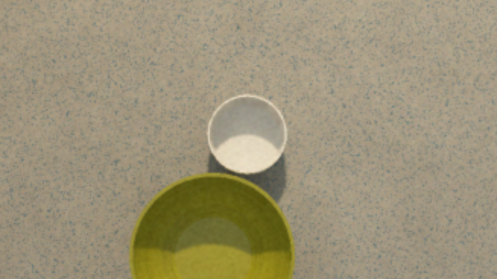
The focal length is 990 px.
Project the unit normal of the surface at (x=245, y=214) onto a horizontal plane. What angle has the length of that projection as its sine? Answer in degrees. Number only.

41

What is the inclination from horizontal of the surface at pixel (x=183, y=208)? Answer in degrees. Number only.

43

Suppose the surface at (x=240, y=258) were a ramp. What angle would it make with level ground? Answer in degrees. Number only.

0

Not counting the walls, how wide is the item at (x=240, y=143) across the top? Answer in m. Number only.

0.06

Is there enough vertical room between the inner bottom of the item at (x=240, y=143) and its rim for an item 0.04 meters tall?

no

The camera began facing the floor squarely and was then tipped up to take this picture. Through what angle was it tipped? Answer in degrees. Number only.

7

